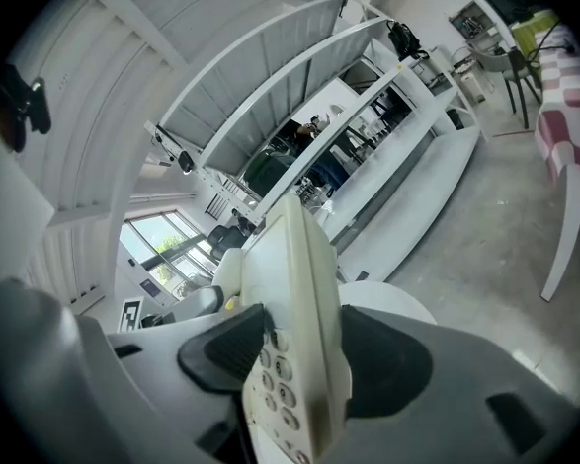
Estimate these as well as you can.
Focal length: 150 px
Prompt: From where this photo was taken, how far away is point (179, 182)? Measure in cm.
Response: 614.3 cm.

Prompt: How far is point (427, 268) from me, looking through this camera? Measure in cm.
Response: 76.1 cm.

Prompt: Find which of point (396, 139) and point (178, 208) lies farther from the camera.
Response: Point (178, 208).

Prompt: Depth to point (313, 150), please. Measure in cm.
Response: 70.1 cm.

Prompt: what depth is point (244, 143) at
Measure in cm.
Response: 100.4 cm.

Prompt: camera to point (216, 208) distance pls
Measure in cm.
Response: 748.5 cm.

